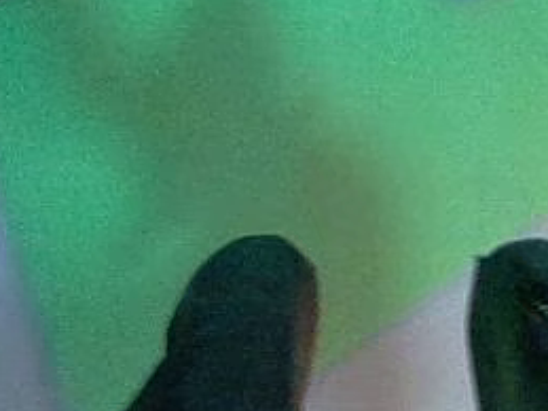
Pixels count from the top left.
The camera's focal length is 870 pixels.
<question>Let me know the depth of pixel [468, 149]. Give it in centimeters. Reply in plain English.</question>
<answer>Pixel [468, 149] has a depth from the camera of 45.4 cm.</answer>
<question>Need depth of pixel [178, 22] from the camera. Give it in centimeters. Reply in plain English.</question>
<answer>Pixel [178, 22] lies at roughly 29.6 cm from the camera.</answer>
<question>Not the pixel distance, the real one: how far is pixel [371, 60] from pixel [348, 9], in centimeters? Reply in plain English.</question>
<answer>Pixel [371, 60] and pixel [348, 9] sit about 3.0 cm from each other.</answer>
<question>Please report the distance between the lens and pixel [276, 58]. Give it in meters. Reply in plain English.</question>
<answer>Looking through the camera, pixel [276, 58] is about 0.333 m away.</answer>
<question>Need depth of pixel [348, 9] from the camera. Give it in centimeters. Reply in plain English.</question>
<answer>In camera coordinates, pixel [348, 9] has a depth of 35.0 cm.</answer>
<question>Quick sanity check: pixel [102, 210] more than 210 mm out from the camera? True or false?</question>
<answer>True.</answer>
